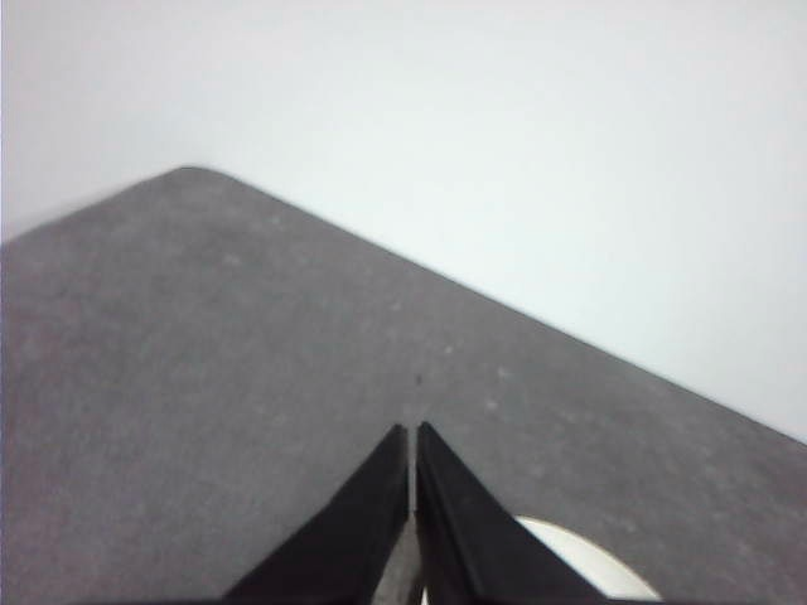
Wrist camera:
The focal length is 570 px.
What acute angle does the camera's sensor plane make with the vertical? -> approx. 25 deg
